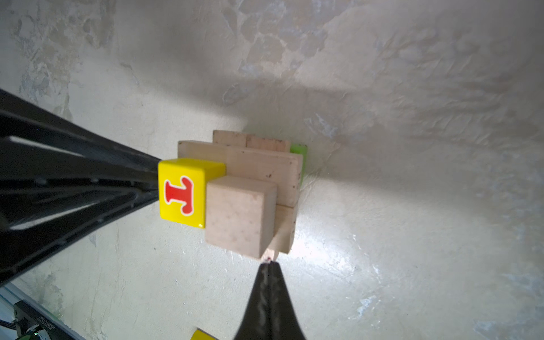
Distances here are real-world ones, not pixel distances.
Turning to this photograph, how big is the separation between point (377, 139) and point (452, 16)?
0.246 ft

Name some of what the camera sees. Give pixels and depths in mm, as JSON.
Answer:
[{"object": "tan cube", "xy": [239, 216], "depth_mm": 85}]

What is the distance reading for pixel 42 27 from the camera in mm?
237

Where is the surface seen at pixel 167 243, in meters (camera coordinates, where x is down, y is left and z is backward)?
(0.080, 0.113, -0.213)

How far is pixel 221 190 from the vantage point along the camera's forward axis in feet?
0.28

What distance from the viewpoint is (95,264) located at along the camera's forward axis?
0.877 ft

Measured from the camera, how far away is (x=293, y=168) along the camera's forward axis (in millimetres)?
95

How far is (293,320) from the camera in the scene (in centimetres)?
6.2

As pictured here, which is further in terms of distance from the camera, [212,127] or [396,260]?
[212,127]

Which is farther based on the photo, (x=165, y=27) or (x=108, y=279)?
(x=108, y=279)

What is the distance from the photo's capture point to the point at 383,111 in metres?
0.13

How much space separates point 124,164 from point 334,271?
16.1 centimetres

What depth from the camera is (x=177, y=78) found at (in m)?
0.18

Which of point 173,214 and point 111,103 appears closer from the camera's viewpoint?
point 173,214

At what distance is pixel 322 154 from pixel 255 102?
6.7 centimetres

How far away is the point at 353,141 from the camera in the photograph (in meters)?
0.14

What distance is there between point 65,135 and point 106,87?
17.5 centimetres

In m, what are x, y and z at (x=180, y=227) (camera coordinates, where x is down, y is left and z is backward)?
(0.060, 0.095, -0.204)
